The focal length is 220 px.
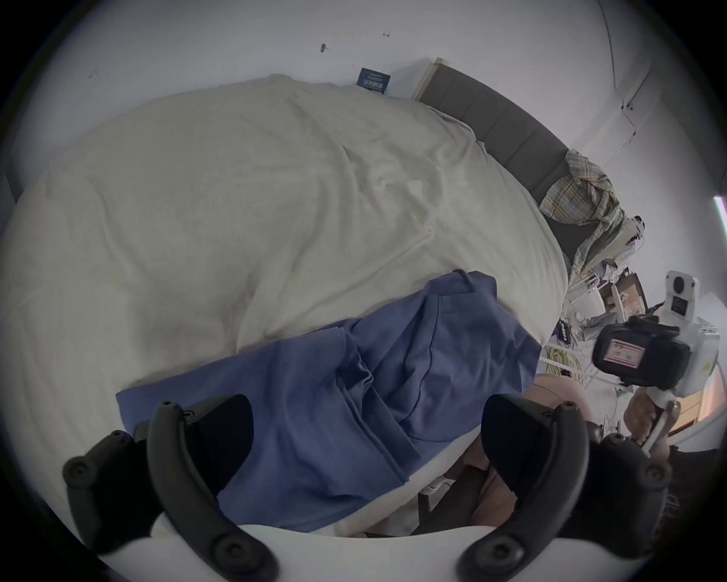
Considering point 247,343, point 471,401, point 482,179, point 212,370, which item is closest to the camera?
point 212,370

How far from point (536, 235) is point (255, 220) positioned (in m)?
0.712

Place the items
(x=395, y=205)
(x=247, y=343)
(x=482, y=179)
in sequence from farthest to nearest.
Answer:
1. (x=482, y=179)
2. (x=395, y=205)
3. (x=247, y=343)

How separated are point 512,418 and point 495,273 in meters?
0.333

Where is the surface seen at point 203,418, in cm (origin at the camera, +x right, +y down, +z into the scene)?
(-5.0, 4.0, 4.7)

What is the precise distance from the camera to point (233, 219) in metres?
0.202

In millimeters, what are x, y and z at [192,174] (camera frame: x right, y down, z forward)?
(-233, -159, 204)

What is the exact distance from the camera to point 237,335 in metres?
0.160

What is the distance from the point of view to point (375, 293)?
0.230 m

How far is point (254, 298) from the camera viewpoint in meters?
0.177

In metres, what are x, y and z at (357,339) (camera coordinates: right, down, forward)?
(-0.006, 0.042, 0.185)

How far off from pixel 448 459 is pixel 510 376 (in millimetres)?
129

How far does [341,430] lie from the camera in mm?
151

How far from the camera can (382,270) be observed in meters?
0.246

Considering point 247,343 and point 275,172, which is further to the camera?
point 275,172

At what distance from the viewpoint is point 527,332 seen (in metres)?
0.204

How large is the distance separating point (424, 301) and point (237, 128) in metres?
0.433

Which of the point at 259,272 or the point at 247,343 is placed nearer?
the point at 247,343

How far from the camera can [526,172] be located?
1.952 ft

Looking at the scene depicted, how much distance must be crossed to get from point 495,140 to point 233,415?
3.500 ft

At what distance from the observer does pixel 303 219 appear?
234 mm

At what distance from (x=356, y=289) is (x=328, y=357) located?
0.081 m

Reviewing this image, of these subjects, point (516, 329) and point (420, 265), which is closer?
point (516, 329)
